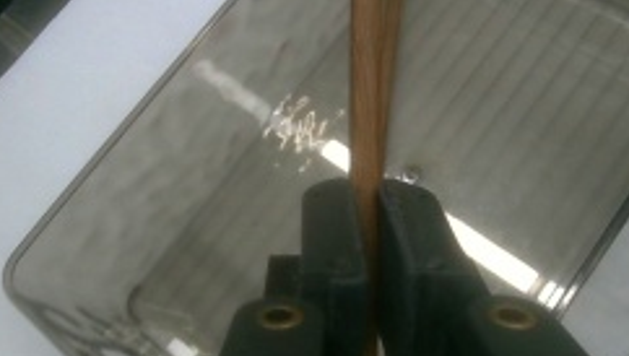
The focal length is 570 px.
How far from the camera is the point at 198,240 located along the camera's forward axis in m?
0.264

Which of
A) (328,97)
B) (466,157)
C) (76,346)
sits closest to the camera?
(76,346)

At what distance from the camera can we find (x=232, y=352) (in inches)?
2.43

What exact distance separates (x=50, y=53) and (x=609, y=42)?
0.971 feet

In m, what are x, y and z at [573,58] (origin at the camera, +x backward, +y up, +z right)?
(-0.252, 0.053, 0.116)

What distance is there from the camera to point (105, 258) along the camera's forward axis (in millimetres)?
236

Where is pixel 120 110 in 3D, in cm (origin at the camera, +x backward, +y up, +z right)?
(-30.6, 3.6, -10.5)

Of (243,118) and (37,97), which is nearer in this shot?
(243,118)

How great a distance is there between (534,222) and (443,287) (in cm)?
17.6

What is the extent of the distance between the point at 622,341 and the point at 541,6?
15.2cm

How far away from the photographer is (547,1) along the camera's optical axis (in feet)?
0.869

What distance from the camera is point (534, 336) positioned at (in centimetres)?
6.4

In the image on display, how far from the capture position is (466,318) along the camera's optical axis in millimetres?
68

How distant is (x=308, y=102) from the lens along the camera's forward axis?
27.6cm

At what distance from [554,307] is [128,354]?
182 mm

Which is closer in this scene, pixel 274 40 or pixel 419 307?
pixel 419 307

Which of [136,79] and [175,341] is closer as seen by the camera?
[175,341]

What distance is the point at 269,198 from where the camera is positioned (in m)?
0.263

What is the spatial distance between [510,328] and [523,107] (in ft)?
0.666

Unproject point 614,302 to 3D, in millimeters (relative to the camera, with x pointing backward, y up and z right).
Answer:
(-215, -48, 115)

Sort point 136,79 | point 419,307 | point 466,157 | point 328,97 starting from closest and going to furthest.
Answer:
1. point 419,307
2. point 466,157
3. point 328,97
4. point 136,79

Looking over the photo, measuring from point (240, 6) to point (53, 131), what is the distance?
0.497 ft

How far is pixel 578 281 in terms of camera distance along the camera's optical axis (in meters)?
0.220
